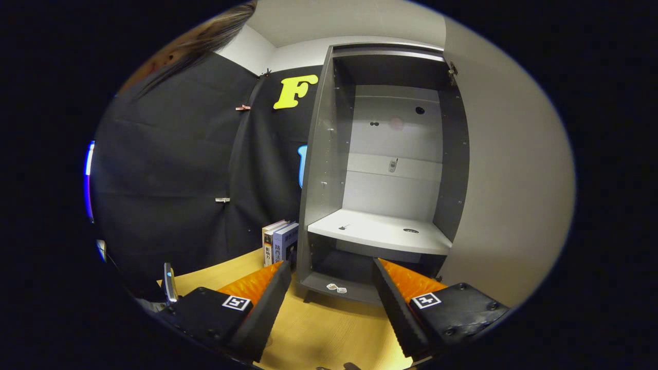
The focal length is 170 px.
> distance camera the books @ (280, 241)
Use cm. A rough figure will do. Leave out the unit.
50
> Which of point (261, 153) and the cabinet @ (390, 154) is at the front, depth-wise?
cabinet @ (390, 154)
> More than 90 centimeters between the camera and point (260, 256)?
nope
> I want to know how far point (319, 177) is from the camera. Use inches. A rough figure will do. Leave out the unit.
16
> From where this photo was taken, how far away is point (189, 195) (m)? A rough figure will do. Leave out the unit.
0.66
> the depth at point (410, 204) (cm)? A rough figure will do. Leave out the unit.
54
